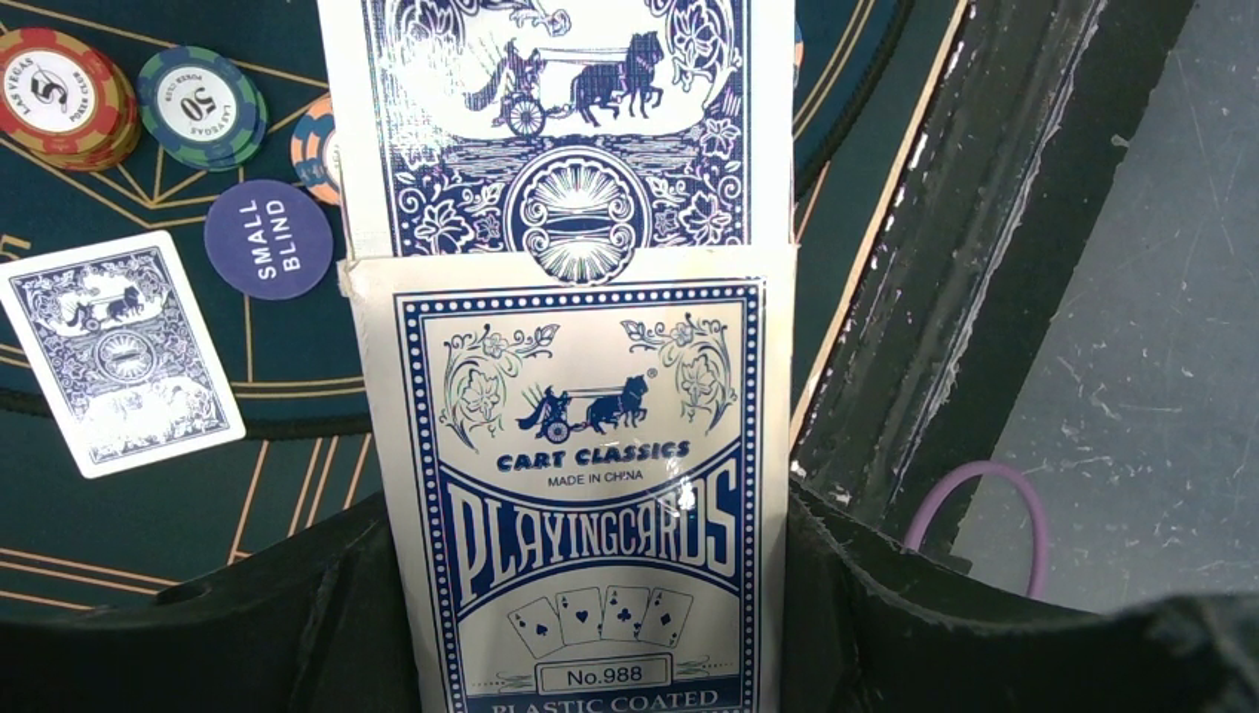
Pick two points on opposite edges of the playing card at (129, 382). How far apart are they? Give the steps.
Actual size ~ 8.8 cm
Opposite edges: (77, 249), (160, 459)
Size in the image = sqrt((160 - 77)**2 + (459 - 249)**2) = 226 px
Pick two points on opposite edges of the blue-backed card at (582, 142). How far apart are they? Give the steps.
Actual size ~ 6.2 cm
Opposite edges: (342, 142), (790, 142)
Size in the image = 790 - 342 = 448 px
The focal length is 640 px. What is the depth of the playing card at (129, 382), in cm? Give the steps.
Depth = focal length * actual size / size in the image = 640 * 8.8 / 226 = 24.9 cm
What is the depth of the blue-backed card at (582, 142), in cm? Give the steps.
Depth = focal length * actual size / size in the image = 640 * 6.2 / 448 = 8.9 cm
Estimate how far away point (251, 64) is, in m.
0.243
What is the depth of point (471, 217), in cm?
8.8
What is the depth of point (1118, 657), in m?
0.040
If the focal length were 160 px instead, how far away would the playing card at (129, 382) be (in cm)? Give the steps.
Depth = focal length * actual size / size in the image = 160 * 8.8 / 226 = 6.2 cm
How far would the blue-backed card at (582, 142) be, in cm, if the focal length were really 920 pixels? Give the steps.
Depth = focal length * actual size / size in the image = 920 * 6.2 / 448 = 12.7 cm
